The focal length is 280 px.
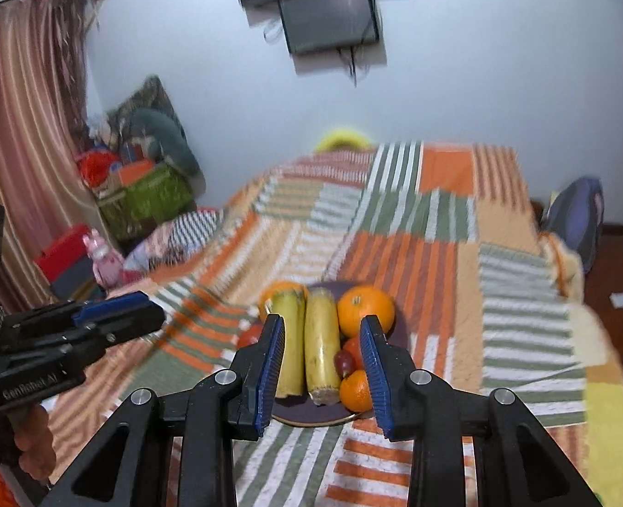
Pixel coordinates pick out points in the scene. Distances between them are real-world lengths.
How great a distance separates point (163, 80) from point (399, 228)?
1.64 m

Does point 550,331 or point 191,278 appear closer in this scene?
point 550,331

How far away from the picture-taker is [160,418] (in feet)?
0.21

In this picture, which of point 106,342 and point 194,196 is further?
point 194,196

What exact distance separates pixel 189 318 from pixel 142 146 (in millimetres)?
1410

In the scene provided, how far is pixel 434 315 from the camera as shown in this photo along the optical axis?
302 mm

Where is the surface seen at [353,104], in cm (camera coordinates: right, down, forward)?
(18.9, -68.0, 115.7)

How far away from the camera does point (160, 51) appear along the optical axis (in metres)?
1.16

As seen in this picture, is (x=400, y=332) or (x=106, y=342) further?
(x=400, y=332)

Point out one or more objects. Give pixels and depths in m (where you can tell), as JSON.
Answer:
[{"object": "dark bag", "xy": [576, 213]}, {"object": "dark round plate", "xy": [301, 413], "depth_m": 0.243}, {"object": "striped bedspread", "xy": [420, 245], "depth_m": 0.412}, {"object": "screen", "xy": [328, 15], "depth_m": 0.858}]

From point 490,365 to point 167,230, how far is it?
1090 millimetres

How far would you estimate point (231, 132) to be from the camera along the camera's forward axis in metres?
1.40

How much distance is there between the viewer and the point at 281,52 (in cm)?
107.5

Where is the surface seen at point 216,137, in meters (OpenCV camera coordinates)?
(-0.537, -0.647, 1.437)

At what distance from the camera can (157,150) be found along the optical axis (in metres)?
1.36

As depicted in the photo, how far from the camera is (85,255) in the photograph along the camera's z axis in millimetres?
813

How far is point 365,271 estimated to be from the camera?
0.39 meters

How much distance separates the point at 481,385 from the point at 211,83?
1.61 m
